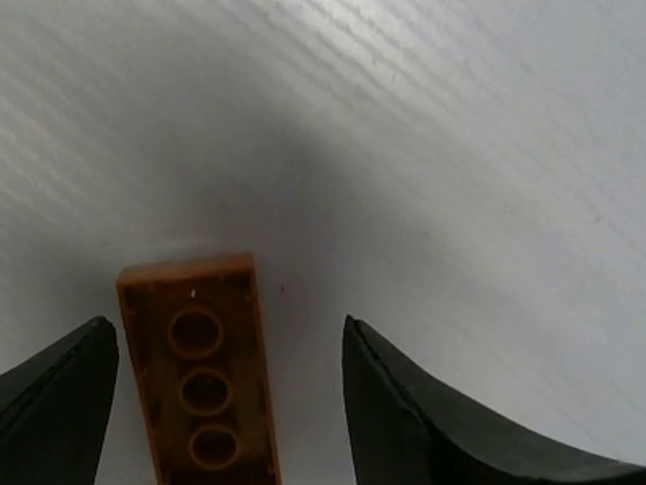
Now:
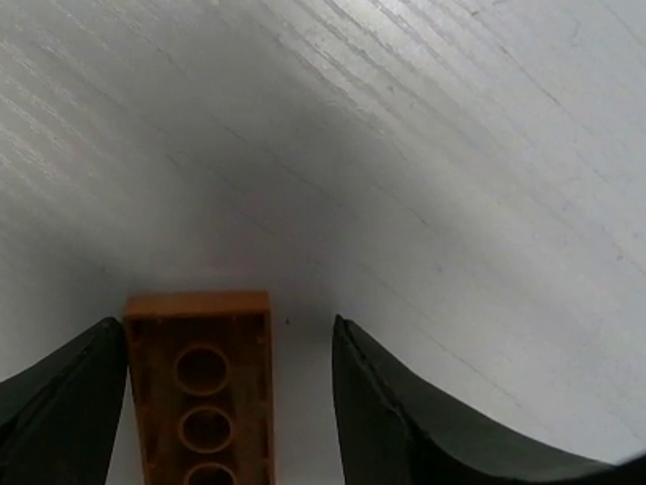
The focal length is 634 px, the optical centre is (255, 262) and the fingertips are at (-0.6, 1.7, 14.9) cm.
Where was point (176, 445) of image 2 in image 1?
[178, 410]
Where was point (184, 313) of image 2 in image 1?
[175, 277]
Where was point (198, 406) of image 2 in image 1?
[196, 369]
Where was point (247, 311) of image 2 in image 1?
[233, 271]
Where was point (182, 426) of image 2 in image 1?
[182, 390]
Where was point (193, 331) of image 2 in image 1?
[184, 294]
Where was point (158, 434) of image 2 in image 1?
[160, 398]
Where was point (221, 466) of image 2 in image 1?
[223, 428]
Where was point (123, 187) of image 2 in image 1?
[122, 161]
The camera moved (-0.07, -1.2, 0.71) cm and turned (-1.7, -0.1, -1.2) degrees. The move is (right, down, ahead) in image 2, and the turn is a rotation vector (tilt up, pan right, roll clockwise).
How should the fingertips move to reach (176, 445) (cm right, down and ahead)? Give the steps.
Match in image 1: (178, 410)
Lens distortion: small
Without the rotation = (178, 410) rotated by (1.7, 0.1, 1.2) degrees = (177, 389)
Disparity in y = 389 - 445 = -56 px
Pixels from centre = 389 - 262 = 127 px
Depth = (focal length · move down - pixels from centre · move ahead) / disparity = (634 · (-1.2) - 127 · 0.71) / (-56) = (-760.8 - 90.17) / (-56) = -850.97 / (-56) = 15.2 cm
Right of the camera = (x - centre x) · depth / focal length = (176 - 255) · 15.2 / 634 = -1.9 cm
Down from the camera = (y - centre y) · depth / focal length = (445 - 262) · 15.2 / 634 = 4.4 cm
From the fingertips = (right, down, depth) - fingertips = (-1.9, 4.4, 15.2) - (-0.6, 1.7, 14.9) = (-1.3, 2.7, 0.3) cm
If I closed now, would that point be between the fingertips? no
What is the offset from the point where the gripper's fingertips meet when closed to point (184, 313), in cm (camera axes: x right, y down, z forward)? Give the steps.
Match in image 1: (175, 277)
Lens distortion: small
Without the rotation = (175, 277) rotated by (1.7, 0.1, 1.2) degrees = (176, 257)
Disparity in y = 257 - 313 = -56 px
Pixels from centre = 257 - 262 = -5 px
Depth = (focal length · move down - pixels from centre · move ahead) / disparity = (634 · (-1.2) - (-5) · 0.71) / (-56) = (-760.8 - (-3.55)) / (-56) = -757.25 / (-56) = 13.5 cm
Right of the camera = (x - centre x) · depth / focal length = (184 - 255) · 13.5 / 634 = -1.5 cm
Down from the camera = (y - centre y) · depth / focal length = (313 - 262) · 13.5 / 634 = 1.1 cm
From the fingertips = (right, down, depth) - fingertips = (-1.5, 1.1, 13.5) - (-0.6, 1.7, 14.9) = (-0.9, -0.6, -1.4) cm
If I closed now, would that point be between the fingertips? maybe
